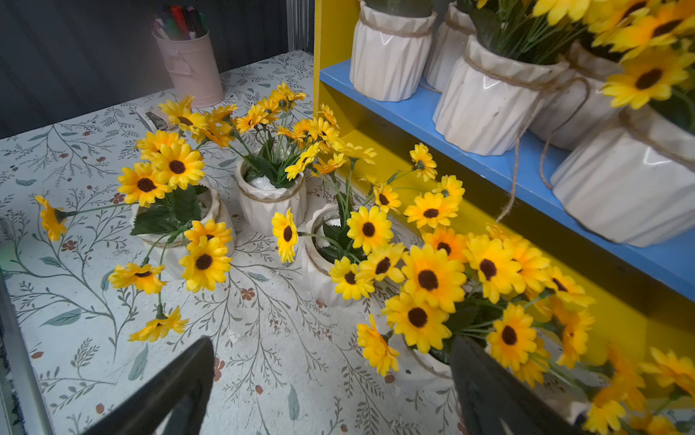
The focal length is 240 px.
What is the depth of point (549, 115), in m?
0.268
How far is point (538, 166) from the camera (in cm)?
25.6
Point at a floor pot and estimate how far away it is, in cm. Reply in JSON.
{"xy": [457, 28], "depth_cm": 29.7}
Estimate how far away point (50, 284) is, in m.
0.276
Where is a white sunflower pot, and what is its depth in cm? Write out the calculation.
Location: (389, 52)
Endpoints: (353, 47), (426, 59)
Size in the image = sqrt((426 - 353)**2 + (59 - 47)**2) = 74 px
Actual size ~ 8.7 cm
Depth = focal length * actual size / size in the image = 240 * 8.7 / 74 = 28.2 cm
